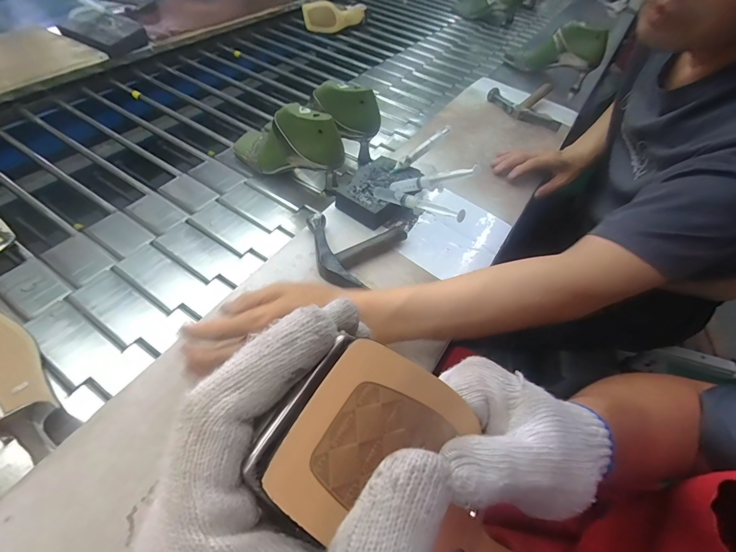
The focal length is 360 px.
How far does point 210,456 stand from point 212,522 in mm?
19

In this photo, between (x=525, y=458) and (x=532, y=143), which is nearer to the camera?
(x=525, y=458)

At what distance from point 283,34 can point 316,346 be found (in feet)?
4.11

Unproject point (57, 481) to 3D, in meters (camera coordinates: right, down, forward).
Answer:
(-0.261, 0.173, 0.301)

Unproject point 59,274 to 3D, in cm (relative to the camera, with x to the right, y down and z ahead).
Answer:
(-42.4, -0.2, 49.3)

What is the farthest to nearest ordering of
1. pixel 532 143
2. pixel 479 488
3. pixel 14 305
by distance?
pixel 532 143 → pixel 14 305 → pixel 479 488

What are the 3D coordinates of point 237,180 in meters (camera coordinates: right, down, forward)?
(-0.237, -0.174, 0.652)

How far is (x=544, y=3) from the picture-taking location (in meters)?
1.77

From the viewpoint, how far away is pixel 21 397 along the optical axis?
38.7cm

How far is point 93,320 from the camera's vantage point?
0.46 metres

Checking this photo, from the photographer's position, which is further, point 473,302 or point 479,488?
point 473,302

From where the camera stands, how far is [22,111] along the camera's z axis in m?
0.73

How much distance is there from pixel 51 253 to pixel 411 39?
1176mm

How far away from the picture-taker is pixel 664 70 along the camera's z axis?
46.2cm

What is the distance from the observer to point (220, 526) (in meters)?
0.11

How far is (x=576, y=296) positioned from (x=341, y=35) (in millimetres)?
1166

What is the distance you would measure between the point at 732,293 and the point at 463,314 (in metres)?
0.61

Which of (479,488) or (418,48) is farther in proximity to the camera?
(418,48)

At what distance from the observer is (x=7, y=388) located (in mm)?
390

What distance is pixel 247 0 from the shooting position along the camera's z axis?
1.26 meters

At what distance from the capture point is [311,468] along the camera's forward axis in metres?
0.12

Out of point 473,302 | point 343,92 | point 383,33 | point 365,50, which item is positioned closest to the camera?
point 473,302

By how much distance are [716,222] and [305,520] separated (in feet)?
1.46
